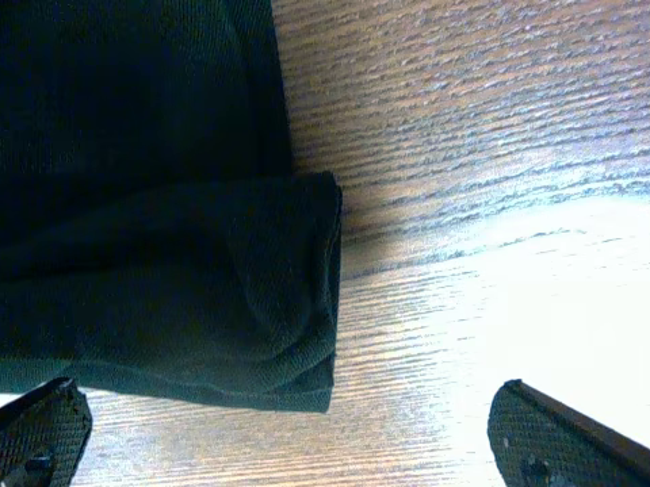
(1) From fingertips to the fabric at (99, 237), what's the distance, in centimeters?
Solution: 7.5 centimeters.
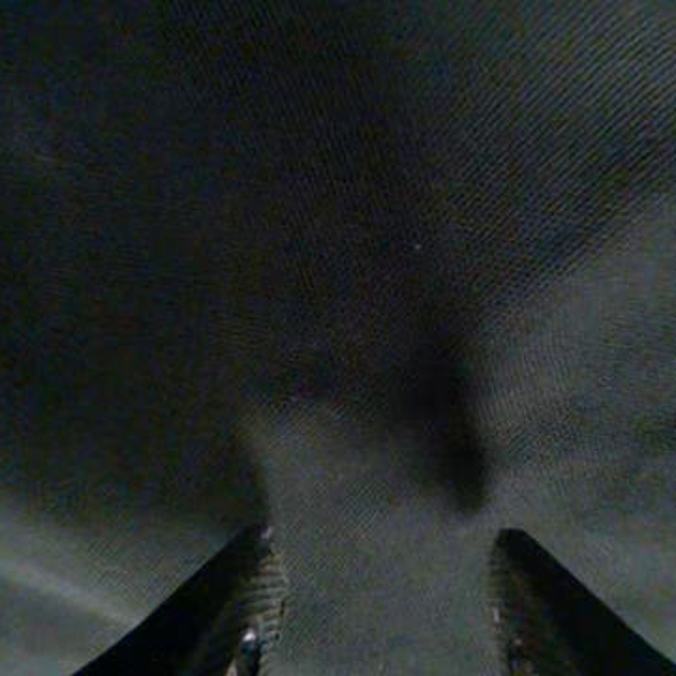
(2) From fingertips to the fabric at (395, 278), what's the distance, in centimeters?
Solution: 4.4 centimeters.
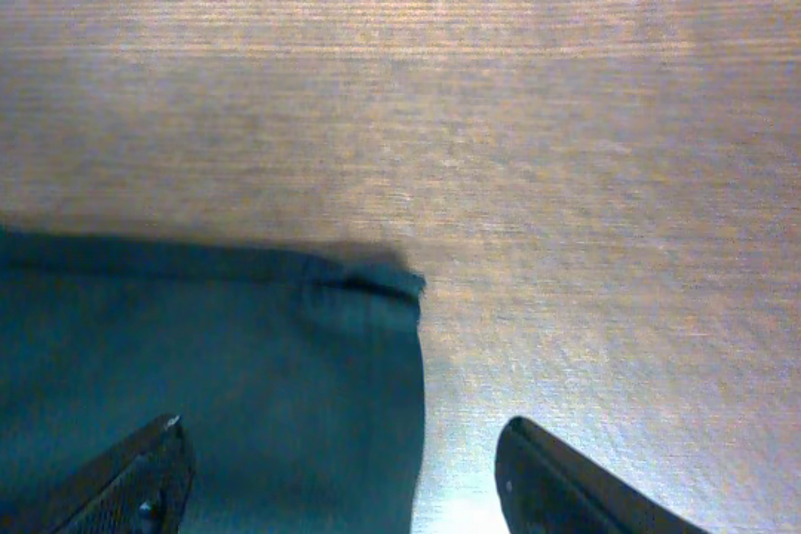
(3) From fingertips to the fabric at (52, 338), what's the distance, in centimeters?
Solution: 13.4 centimeters.
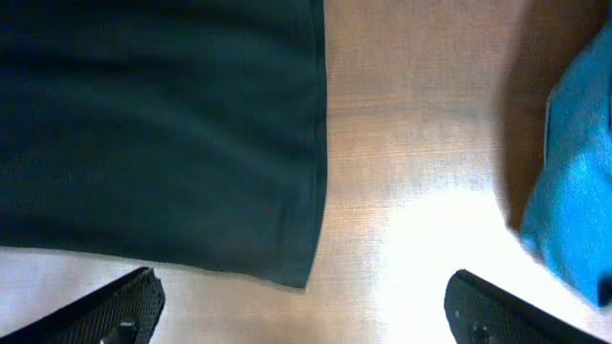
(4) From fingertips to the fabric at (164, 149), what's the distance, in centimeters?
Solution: 22.0 centimeters.
